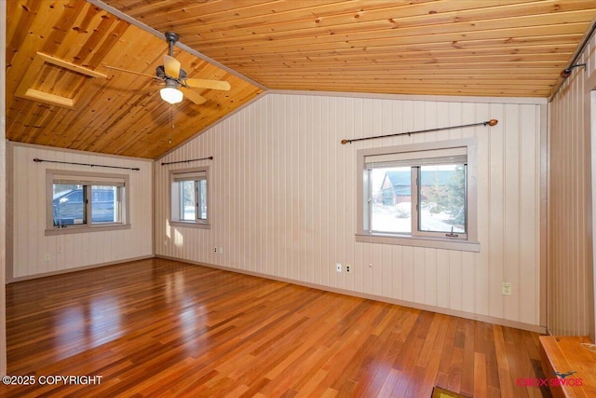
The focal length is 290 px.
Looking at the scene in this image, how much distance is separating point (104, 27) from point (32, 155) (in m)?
3.51

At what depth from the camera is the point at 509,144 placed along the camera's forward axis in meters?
3.05

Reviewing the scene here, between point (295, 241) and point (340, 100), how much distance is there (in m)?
2.25

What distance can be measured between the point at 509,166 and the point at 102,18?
14.1ft

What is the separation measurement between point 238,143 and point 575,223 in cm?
461

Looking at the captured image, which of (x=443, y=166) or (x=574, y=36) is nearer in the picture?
(x=574, y=36)

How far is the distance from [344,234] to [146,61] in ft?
10.9

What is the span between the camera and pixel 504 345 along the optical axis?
2650mm

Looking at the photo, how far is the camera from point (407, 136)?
3629mm

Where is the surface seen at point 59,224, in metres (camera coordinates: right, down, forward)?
(-4.38, 0.46, 5.26)

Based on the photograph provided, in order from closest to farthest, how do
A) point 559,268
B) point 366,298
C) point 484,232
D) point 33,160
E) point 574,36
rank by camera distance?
point 574,36 → point 559,268 → point 484,232 → point 366,298 → point 33,160

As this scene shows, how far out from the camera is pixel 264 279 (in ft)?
15.9

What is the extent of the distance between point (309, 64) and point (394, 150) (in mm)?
1501

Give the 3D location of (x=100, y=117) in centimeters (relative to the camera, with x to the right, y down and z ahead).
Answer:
(-307, -126, 445)

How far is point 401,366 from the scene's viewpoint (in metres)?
2.32

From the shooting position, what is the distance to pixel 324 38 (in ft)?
8.16

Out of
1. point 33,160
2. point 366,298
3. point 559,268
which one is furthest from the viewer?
point 33,160

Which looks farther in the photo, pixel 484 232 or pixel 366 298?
pixel 366 298

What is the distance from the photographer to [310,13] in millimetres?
2172

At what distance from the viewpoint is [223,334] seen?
2861mm

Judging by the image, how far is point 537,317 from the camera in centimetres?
292

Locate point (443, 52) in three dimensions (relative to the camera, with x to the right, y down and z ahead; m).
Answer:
(1.18, -1.18, 2.32)

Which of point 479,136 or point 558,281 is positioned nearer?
point 558,281
